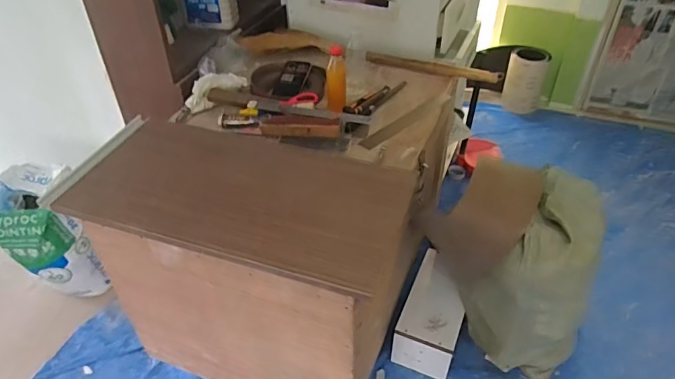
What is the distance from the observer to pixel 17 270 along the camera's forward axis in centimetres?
171.8

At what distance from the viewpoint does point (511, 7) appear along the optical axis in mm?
2593

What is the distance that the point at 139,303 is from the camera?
4.030ft

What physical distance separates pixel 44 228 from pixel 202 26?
820mm

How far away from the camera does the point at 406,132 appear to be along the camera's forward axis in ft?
4.03

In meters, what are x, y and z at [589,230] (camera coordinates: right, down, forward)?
(0.628, 0.101, 1.199)

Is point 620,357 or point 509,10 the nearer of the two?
point 620,357

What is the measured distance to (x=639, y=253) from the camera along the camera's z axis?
6.248ft

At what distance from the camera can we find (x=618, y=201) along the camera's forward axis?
6.901 feet

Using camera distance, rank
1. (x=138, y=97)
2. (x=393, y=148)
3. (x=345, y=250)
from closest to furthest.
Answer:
(x=345, y=250) < (x=393, y=148) < (x=138, y=97)

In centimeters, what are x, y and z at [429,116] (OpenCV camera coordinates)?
(24.3, -19.4, 127.6)

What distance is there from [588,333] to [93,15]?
1.83 metres

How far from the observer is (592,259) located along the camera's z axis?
47.23 inches

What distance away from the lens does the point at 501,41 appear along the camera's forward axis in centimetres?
270.3

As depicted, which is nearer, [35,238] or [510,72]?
[35,238]

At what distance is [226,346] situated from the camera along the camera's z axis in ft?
3.94

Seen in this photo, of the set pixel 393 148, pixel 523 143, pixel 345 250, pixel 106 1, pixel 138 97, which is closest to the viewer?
pixel 345 250

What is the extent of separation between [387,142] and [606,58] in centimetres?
195.5

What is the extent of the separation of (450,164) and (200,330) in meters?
1.45

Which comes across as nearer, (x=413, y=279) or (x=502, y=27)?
(x=413, y=279)

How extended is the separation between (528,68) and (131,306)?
91.74 inches

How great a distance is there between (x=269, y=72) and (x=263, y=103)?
190 mm

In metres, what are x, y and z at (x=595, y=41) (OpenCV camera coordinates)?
(1.326, -0.763, 2.473)
